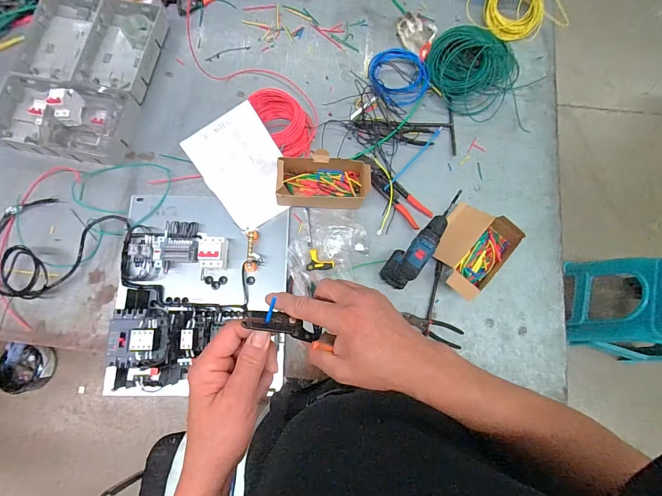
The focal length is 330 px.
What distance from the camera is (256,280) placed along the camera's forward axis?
33.68 inches

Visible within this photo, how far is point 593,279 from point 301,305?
1.538m

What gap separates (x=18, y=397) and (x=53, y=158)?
3.476 ft

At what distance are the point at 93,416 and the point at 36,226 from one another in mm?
866

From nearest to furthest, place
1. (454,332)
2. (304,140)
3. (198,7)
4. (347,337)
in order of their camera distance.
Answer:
(347,337) → (454,332) → (304,140) → (198,7)

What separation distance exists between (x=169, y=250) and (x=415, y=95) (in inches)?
31.65

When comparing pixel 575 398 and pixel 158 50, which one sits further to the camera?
pixel 575 398

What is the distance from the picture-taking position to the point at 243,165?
89.4cm

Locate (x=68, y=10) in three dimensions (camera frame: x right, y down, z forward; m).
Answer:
(-0.794, -0.717, 1.005)

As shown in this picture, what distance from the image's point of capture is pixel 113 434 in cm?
134.6

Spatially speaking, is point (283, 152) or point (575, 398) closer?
point (283, 152)

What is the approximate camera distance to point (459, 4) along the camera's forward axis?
3.478ft

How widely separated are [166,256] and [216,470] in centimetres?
64.7

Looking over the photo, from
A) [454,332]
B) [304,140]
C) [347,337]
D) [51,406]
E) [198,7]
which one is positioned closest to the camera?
[347,337]

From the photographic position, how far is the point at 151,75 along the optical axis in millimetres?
982

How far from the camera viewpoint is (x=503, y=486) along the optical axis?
0.284 metres

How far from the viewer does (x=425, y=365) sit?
307 mm

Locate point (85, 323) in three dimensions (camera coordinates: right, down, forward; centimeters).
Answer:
(-61.0, 18.8, 82.7)

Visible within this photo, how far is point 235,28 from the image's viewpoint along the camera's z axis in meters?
1.030

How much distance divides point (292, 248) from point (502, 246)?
549 mm

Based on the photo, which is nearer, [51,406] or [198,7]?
[198,7]

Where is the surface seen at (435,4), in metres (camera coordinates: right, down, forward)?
(0.339, -0.792, 1.081)

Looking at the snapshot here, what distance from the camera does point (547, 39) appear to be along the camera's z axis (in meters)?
1.051
